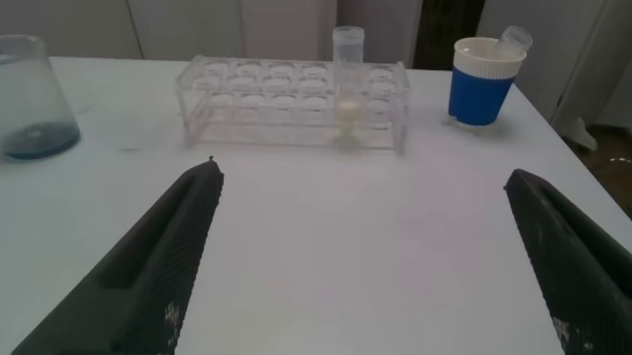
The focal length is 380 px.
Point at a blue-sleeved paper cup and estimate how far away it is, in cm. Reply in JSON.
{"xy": [486, 73], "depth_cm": 40.5}
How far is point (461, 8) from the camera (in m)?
2.666
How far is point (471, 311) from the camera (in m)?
0.264
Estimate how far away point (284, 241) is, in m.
0.310
